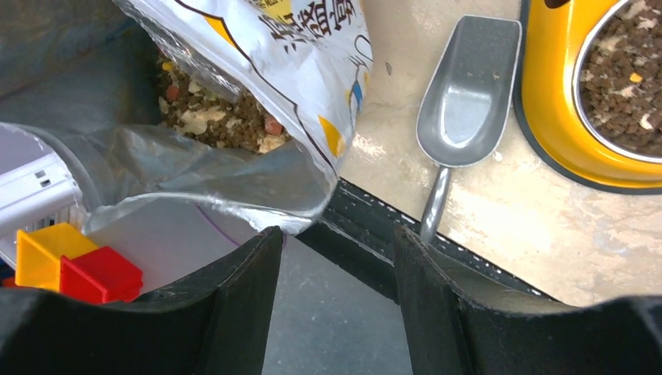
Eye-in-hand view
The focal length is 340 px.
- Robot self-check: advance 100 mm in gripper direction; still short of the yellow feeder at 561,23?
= Yes
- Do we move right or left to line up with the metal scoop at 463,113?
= right
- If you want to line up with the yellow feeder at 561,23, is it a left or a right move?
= right
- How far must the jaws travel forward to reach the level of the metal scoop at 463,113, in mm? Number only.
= 221
